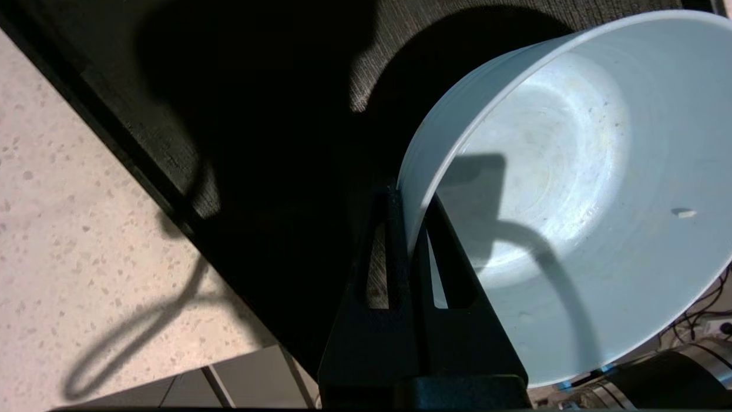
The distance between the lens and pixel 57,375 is 20.7 cm.
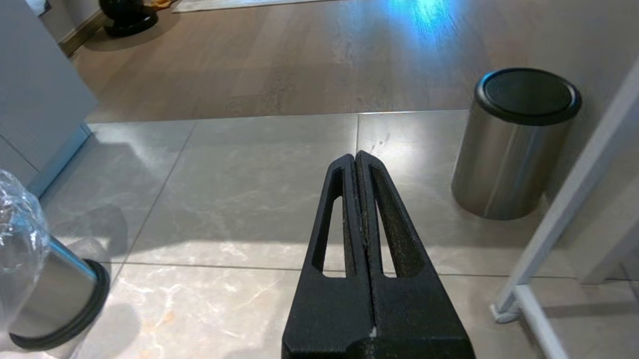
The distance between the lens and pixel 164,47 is 170.9 cm.
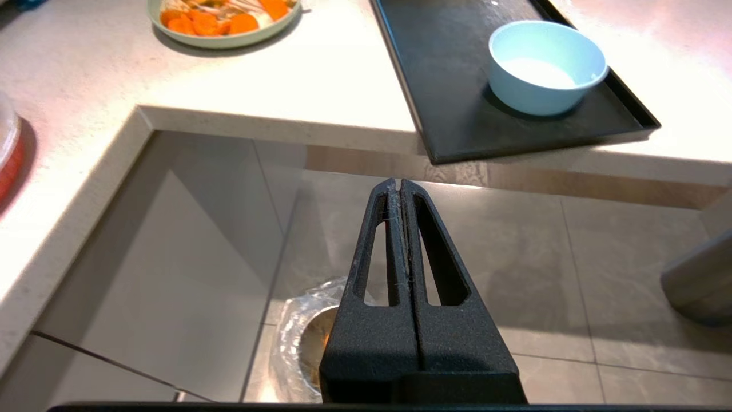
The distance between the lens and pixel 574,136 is 38.6 cm.
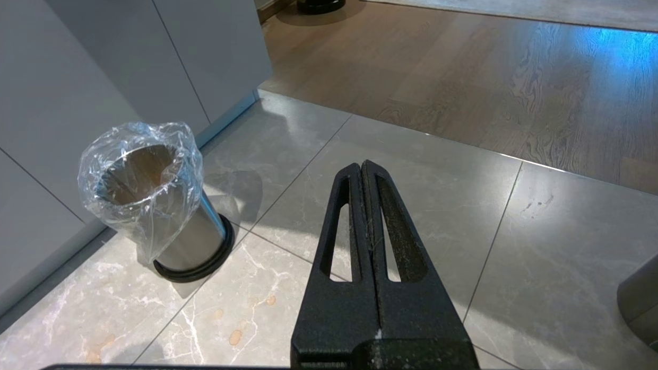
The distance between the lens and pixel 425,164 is 104.3 cm.
